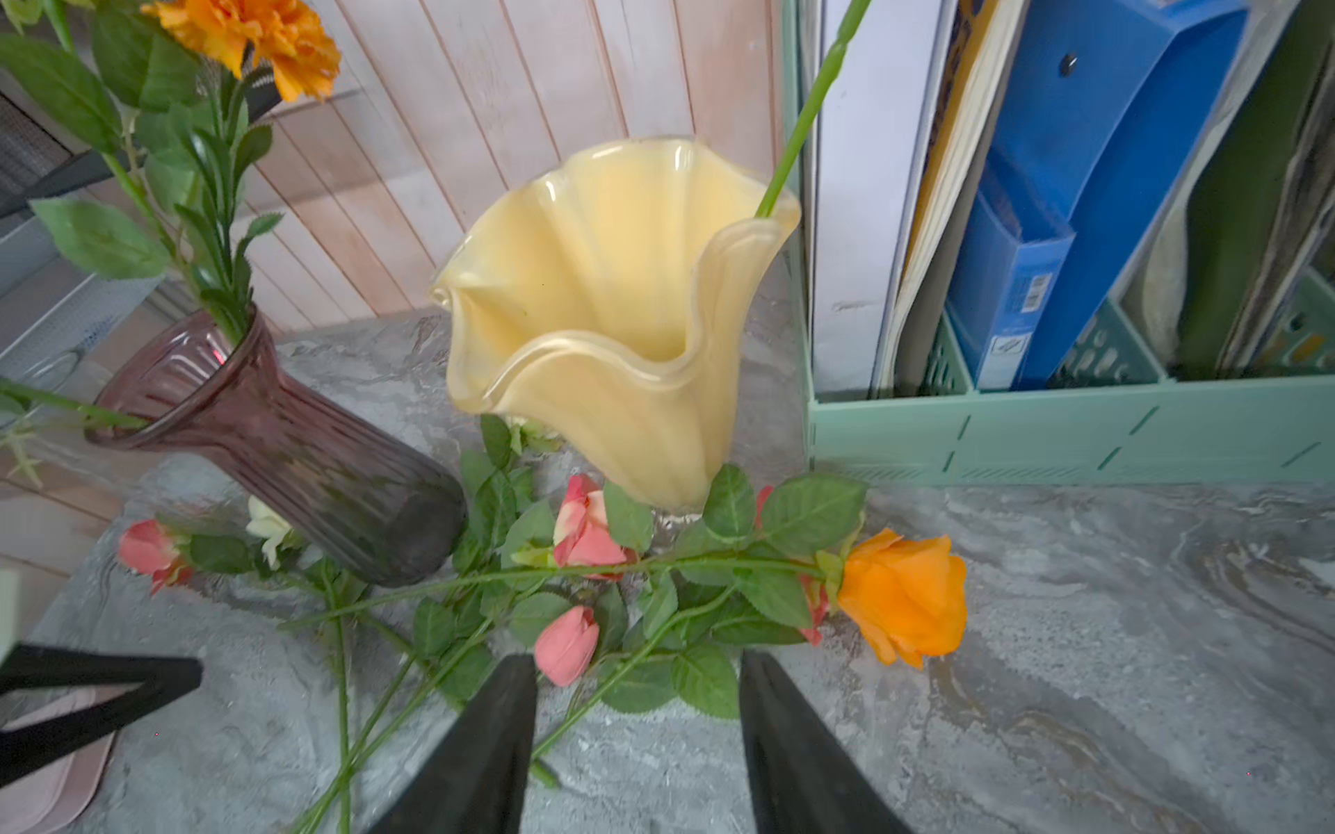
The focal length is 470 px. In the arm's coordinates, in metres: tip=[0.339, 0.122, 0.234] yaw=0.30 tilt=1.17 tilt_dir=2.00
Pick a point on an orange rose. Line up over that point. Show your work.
Orange rose: pixel (901, 592)
Spot straight below the gripper: (760, 768)
Error right in the image ≈ 0.087 m
Error up in the image ≈ 0.063 m
Image right, in the arm's axes = (cos(yaw), sin(yaw)) = (cos(0.30), sin(0.30)) = (0.955, 0.296)
Image up, in the arm's axes = (-sin(yaw), cos(yaw)) = (-0.296, 0.955)
Move = error right × image right + error up × image up = 0.087 × (0.955, 0.296) + 0.063 × (-0.296, 0.955) = (0.064, 0.086) m
New position = tip + move = (0.339, 0.122) + (0.064, 0.086) = (0.403, 0.208) m
Distance to move = √(0.064² + 0.086²) = 0.107 m
Lined up already (within 0.02 m)? 0.107 ≥ 0.02, so no
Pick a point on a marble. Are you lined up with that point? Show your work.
Marble: pixel (1128, 699)
Spot straight below the gripper: (760, 768)
Error right in the image ≈ 0.189 m
Error up in the image ≈ 0.025 m
Image right, in the arm's axes = (cos(yaw), sin(yaw)) = (cos(0.30), sin(0.30)) = (0.955, 0.296)
Image up, in the arm's axes = (-sin(yaw), cos(yaw)) = (-0.296, 0.955)
Move = error right × image right + error up × image up = 0.189 × (0.955, 0.296) + 0.025 × (-0.296, 0.955) = (0.173, 0.080) m
New position = tip + move = (0.339, 0.122) + (0.173, 0.080) = (0.512, 0.202) m
Distance to move = √(0.173² + 0.080²) = 0.191 m
Lined up (within 0.02 m)? 0.191 ≥ 0.02, so no
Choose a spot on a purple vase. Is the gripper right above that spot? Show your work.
Purple vase: pixel (359, 491)
Spot straight below the gripper: (760, 768)
Error right in the image ≈ -0.238 m
Error up in the image ≈ 0.141 m
Image right, in the arm's axes = (cos(yaw), sin(yaw)) = (cos(0.30), sin(0.30)) = (0.955, 0.296)
Image up, in the arm's axes = (-sin(yaw), cos(yaw)) = (-0.296, 0.955)
Move = error right × image right + error up × image up = -0.238 × (0.955, 0.296) + 0.141 × (-0.296, 0.955) = (-0.269, 0.064) m
New position = tip + move = (0.339, 0.122) + (-0.269, 0.064) = (0.070, 0.186) m
Distance to move = √((-0.269)² + 0.064²) = 0.277 m
Lined up (within 0.02 m)? 0.277 ≥ 0.02, so no
